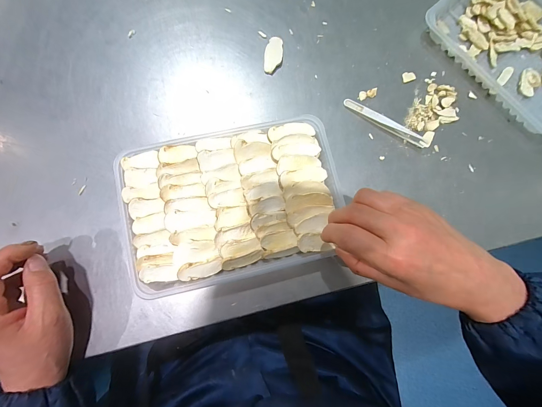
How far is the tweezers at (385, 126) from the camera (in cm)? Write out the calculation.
Edges: (343, 101), (428, 146)
True size across the line of sight: about 12.1 cm
Size in the image = sqrt((428 - 343)^2 + (146 - 101)^2) = 96 px
Focal length: about 250 px
Depth = focal length * true size / size in the image = 250 * 12.1 / 96 = 31.5 cm
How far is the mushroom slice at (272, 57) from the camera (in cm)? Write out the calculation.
Edges: (274, 36), (271, 74)
True size across the line of sight: about 4.9 cm
Size in the image = sqrt((274 - 271)^2 + (74 - 36)^2) = 38 px
Depth = focal length * true size / size in the image = 250 * 4.9 / 38 = 32.2 cm
